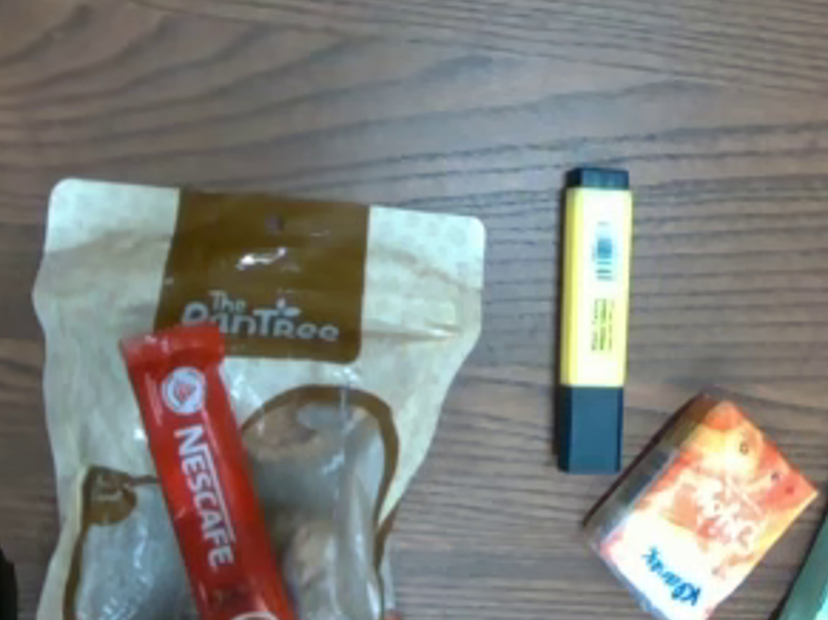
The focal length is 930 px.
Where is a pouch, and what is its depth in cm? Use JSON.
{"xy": [266, 288], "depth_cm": 32.7}
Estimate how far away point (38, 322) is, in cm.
33.0
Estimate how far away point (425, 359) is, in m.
0.336
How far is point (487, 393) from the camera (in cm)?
35.9
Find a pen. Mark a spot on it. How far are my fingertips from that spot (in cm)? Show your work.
Where the fingertips would meet: pixel (485, 587), depth ≈ 9.5 cm
Pen: pixel (596, 311), depth ≈ 35.0 cm
Ahead = object depth − fingertip depth = 35.0 − 9.5 = 25.5 cm
Right of the fingertips ≈ 3.9 cm
Down from the fingertips ≈ -1.4 cm
Straight-line distance = √(ahead² + right² + down²) = √(25.5² + 3.9² + (-1.4)²) = 25.8 cm
